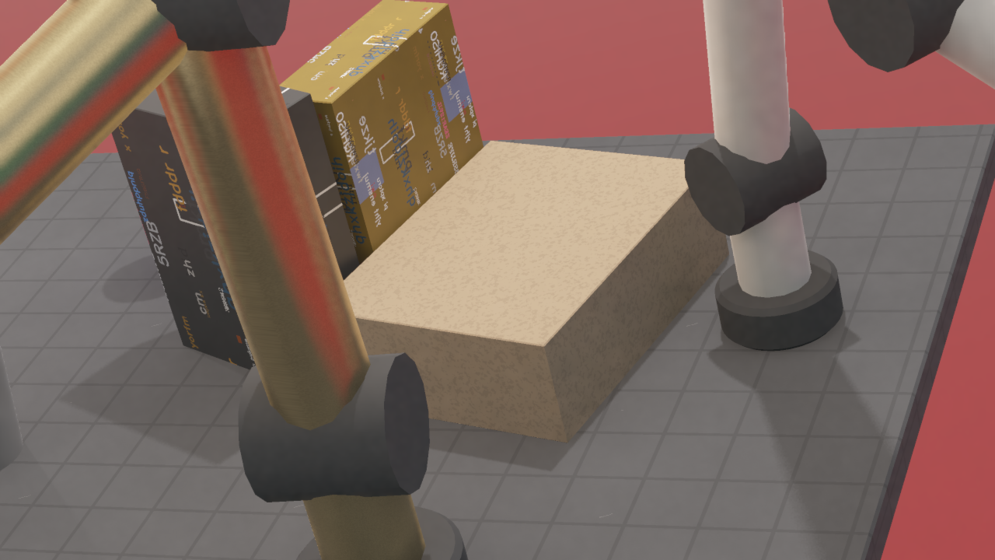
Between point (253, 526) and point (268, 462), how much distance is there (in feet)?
0.673

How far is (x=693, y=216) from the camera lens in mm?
1695

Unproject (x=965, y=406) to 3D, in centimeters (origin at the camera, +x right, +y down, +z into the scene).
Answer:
(57.8, 15.6, 292.3)

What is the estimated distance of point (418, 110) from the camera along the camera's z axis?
5.677ft

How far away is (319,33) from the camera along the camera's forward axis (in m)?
4.332

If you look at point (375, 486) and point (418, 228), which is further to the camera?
point (418, 228)

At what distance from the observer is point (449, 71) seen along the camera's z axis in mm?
1758

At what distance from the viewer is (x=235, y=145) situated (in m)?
1.265

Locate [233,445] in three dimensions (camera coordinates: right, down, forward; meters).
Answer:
(-0.187, 0.117, 1.672)

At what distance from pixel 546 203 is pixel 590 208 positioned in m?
0.037

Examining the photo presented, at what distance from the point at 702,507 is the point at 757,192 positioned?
217 mm

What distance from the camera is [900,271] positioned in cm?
167.7

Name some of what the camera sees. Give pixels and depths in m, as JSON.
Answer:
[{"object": "box", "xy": [535, 282], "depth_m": 1.615}]

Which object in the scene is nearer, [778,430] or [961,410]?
[778,430]

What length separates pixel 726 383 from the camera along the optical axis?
1605 mm

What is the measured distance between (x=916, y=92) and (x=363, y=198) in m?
2.107

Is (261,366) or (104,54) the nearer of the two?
(104,54)

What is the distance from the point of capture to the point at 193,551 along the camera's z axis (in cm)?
157.2
